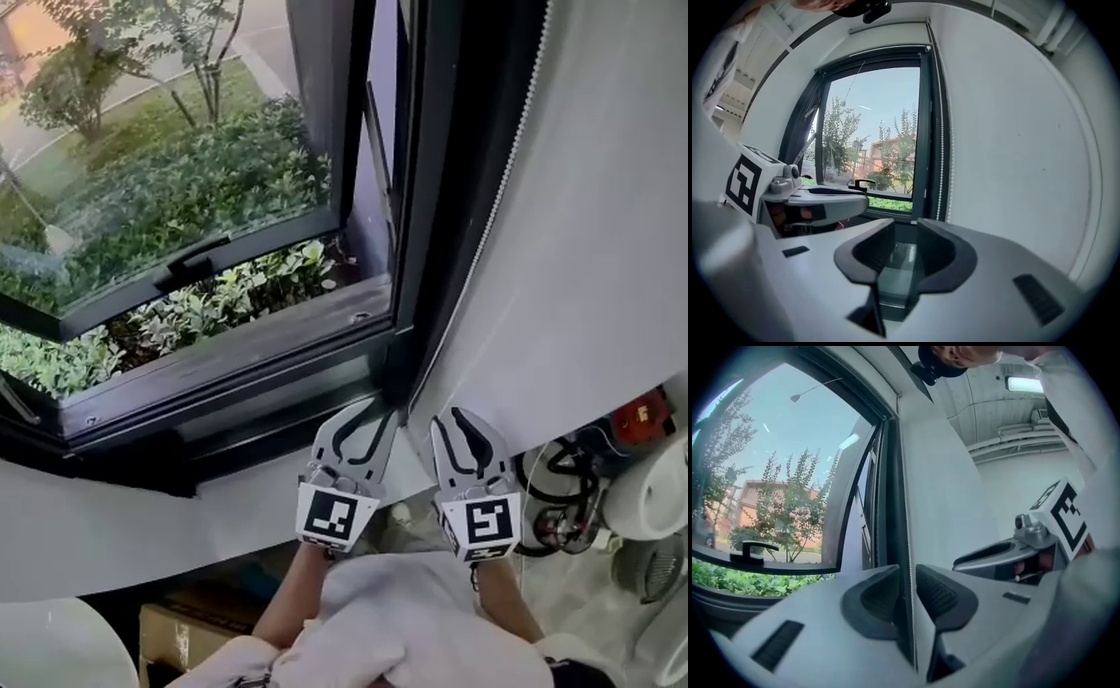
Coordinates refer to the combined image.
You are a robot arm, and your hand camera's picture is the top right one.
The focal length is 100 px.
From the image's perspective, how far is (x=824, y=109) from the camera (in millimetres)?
513

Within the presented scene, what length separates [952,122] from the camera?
226mm

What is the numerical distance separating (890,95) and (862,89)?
0.193 m

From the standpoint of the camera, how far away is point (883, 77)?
0.468 meters

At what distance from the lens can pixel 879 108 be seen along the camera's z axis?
0.487m

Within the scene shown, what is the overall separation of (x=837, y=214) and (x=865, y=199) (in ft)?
0.137

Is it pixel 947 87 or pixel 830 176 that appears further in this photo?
pixel 830 176

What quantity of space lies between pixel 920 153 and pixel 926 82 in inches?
11.66

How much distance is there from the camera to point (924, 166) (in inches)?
10.74

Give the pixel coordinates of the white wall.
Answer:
[1019, 133]

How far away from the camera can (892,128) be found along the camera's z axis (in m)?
0.490

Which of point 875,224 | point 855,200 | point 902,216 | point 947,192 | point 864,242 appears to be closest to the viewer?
point 864,242

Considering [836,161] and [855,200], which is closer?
[855,200]

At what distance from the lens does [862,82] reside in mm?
482

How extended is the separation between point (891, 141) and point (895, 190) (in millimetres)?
252

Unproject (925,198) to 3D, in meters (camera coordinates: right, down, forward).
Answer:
(0.052, 0.080, 0.265)

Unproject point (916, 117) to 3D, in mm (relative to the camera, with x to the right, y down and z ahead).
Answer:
(49, -252, 469)

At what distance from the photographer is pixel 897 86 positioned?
0.467 m
